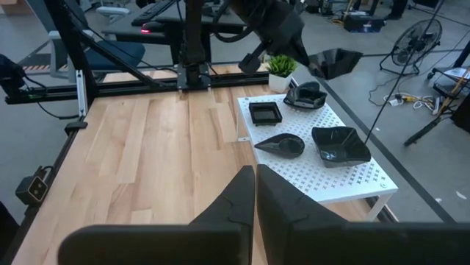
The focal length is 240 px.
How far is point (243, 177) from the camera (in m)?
0.089
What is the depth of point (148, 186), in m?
0.562
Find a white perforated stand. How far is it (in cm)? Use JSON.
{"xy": [348, 183], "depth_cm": 40.5}
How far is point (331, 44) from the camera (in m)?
3.615
